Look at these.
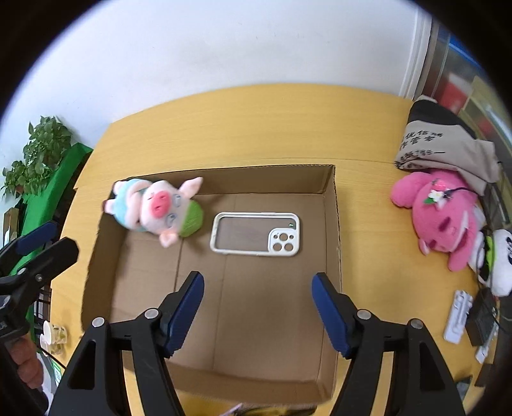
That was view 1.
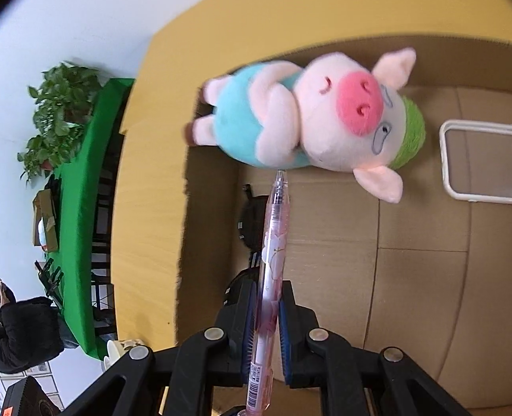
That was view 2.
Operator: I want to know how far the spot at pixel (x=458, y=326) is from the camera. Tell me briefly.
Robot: Roughly 140 mm.
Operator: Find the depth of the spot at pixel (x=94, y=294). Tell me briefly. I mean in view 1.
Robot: Approximately 214 mm.
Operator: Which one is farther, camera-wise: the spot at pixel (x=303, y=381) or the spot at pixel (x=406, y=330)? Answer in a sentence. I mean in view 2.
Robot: It's the spot at pixel (x=406, y=330).
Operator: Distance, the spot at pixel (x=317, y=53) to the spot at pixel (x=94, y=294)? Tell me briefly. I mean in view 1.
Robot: Around 675 mm.
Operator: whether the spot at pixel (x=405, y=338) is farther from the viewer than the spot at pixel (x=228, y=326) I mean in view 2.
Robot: yes
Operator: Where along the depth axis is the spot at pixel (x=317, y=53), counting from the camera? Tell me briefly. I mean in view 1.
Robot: 338 mm from the camera.
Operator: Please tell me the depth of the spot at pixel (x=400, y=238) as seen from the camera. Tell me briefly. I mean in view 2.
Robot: About 164 mm.
